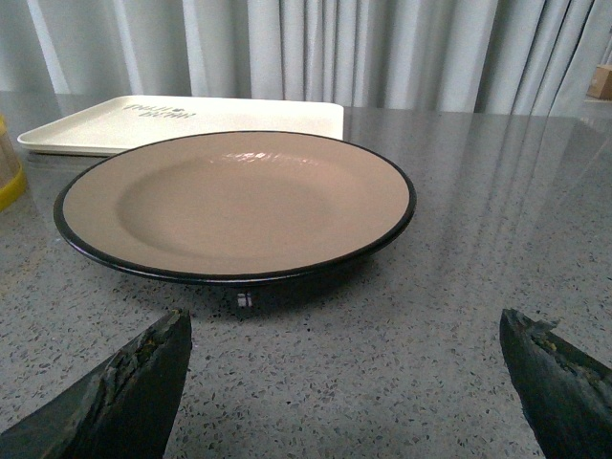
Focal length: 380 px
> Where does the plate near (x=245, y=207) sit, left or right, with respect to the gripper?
left
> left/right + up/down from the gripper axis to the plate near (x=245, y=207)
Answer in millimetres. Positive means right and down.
(-54, 54)
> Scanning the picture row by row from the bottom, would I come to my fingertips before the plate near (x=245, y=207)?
yes
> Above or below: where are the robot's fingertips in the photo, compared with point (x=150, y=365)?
above
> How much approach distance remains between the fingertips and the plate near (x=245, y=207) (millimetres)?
177
